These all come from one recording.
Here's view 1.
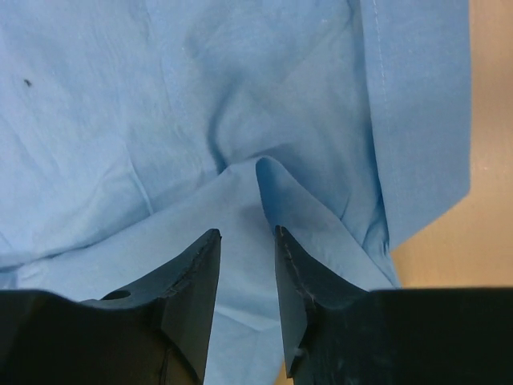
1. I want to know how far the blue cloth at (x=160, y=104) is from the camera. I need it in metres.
0.168 metres
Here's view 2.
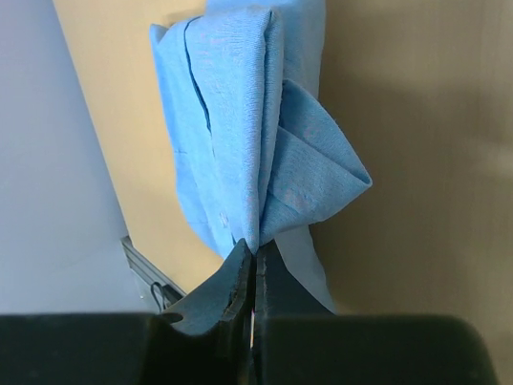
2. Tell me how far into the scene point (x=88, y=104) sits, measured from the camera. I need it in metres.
0.619 metres
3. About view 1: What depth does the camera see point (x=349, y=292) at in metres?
0.074 metres
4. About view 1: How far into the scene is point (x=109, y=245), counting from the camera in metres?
0.200 metres
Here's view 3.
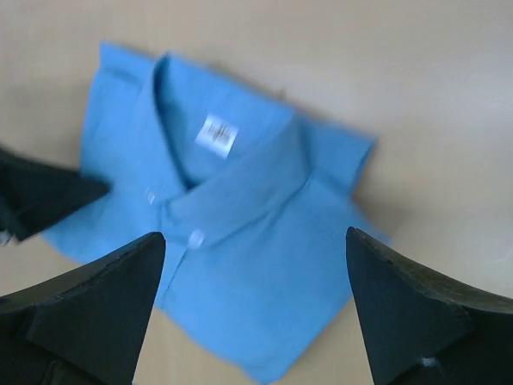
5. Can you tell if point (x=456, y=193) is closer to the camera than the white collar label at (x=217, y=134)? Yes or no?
Yes
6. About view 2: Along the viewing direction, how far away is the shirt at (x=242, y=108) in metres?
0.124 metres
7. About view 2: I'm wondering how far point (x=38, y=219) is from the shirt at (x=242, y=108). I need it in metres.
0.668 metres
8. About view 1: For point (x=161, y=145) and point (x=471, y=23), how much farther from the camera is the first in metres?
0.043 metres
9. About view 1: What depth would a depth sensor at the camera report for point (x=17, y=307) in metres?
0.033 metres
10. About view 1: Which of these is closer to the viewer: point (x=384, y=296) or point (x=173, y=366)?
Point (x=384, y=296)
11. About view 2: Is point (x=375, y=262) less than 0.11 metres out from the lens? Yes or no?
No
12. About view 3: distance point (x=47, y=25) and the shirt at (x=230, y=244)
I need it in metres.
0.310 metres
